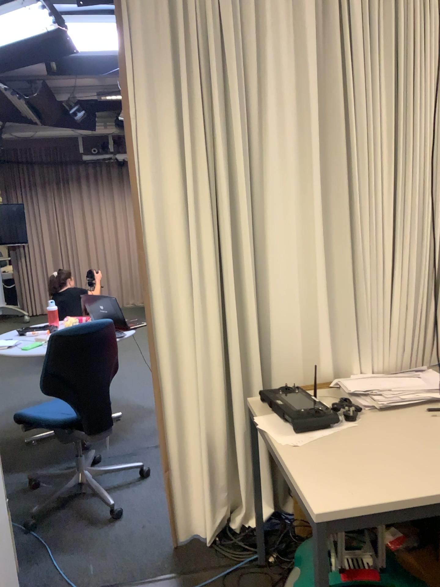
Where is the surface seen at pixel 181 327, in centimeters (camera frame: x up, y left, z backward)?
(-15, 17, -210)

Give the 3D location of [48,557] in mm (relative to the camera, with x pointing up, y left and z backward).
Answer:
(-1183, 770, -2193)

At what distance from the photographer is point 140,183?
6.47 feet

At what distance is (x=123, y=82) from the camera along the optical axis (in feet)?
6.20

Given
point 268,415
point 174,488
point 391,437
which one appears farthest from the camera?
point 174,488

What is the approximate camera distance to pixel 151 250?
6.66ft

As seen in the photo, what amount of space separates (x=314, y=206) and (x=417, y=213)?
45cm

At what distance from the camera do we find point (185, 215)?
6.61ft

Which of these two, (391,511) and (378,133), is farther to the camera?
(378,133)

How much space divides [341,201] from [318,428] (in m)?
1.00

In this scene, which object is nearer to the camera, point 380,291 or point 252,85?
point 252,85

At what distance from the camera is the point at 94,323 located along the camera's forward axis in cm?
249

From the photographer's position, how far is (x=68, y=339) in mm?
2346

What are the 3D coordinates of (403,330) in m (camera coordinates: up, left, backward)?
(-0.18, -0.83, -2.25)

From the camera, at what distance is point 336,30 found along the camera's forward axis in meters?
2.00

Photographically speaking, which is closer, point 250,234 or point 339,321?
point 250,234

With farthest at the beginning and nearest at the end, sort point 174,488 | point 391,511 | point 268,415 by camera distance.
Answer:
point 174,488 > point 268,415 > point 391,511

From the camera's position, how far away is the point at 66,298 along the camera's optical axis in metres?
3.57

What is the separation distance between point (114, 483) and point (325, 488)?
5.88 ft

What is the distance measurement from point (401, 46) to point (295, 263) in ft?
3.26

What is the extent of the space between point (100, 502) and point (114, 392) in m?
1.75

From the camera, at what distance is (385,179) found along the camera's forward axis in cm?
211

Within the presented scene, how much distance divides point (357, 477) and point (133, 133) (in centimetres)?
147
